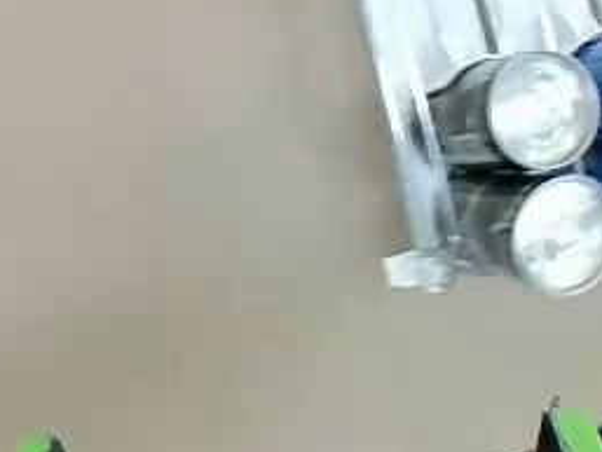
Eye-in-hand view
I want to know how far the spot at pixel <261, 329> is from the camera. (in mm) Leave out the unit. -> 464
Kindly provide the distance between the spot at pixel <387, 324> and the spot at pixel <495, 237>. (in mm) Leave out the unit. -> 121
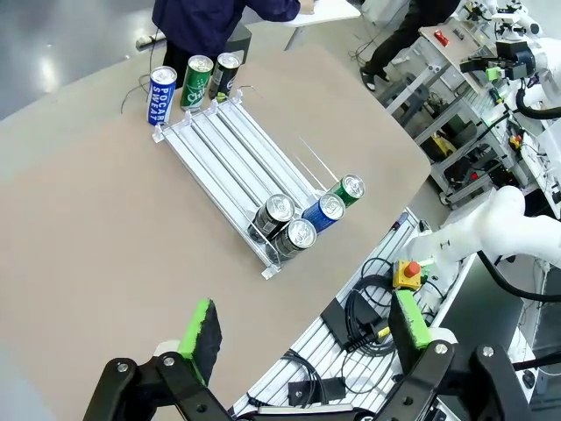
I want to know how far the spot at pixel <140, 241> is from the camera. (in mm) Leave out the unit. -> 536
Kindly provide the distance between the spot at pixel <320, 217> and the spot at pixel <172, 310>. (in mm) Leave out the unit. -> 307
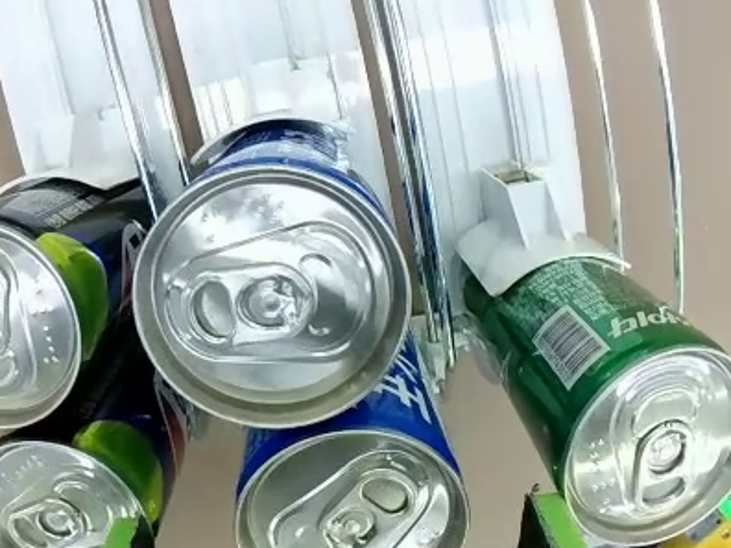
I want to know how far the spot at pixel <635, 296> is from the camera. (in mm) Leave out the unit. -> 165
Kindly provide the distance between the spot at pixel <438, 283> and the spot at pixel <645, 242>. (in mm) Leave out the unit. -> 96
